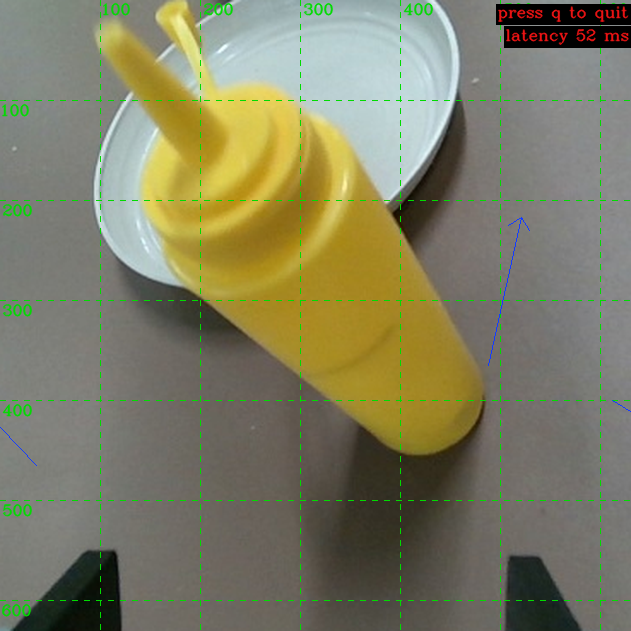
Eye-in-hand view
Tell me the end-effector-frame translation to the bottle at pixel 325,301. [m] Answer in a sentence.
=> It's 0.003 metres right, 0.068 metres up and 0.015 metres back.
